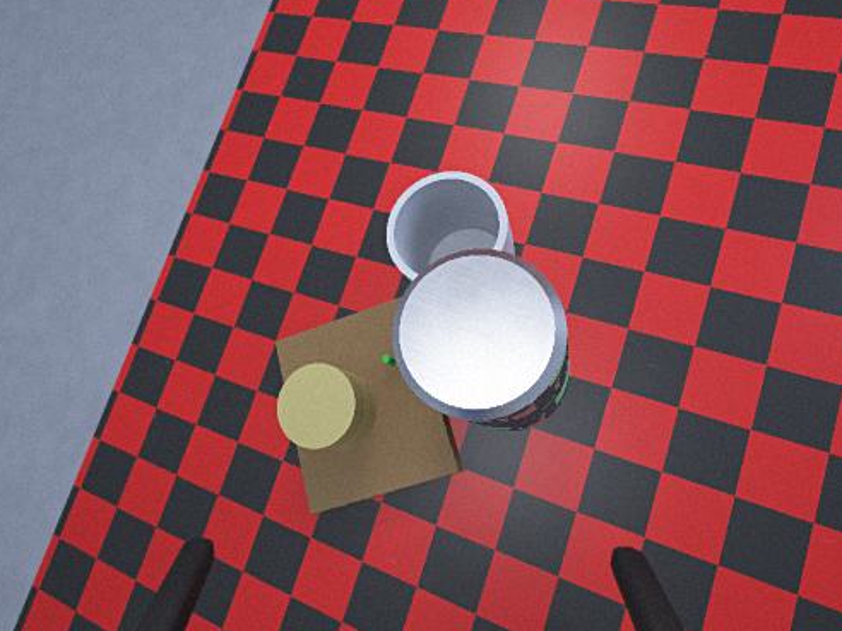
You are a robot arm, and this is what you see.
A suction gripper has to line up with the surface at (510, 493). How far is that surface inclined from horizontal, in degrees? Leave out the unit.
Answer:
0
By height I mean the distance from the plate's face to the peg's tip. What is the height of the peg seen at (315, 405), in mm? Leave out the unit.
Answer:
36
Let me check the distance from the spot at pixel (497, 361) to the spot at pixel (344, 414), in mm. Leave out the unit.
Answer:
111
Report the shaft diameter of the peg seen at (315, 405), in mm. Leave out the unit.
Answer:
44
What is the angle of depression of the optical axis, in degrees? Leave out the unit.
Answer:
71
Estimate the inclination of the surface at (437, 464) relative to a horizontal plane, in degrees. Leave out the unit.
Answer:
0
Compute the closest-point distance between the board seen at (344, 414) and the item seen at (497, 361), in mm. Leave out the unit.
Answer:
7
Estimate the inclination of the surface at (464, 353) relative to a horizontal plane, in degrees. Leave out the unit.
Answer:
0
